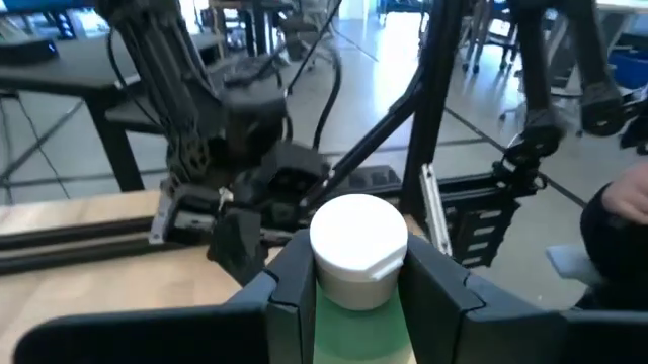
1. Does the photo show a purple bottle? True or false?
false
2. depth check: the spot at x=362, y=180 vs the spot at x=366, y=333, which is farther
spot at x=362, y=180
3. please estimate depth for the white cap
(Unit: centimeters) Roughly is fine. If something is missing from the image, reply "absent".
9
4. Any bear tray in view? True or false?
false
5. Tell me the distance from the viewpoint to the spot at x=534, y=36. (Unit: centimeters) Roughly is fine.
54
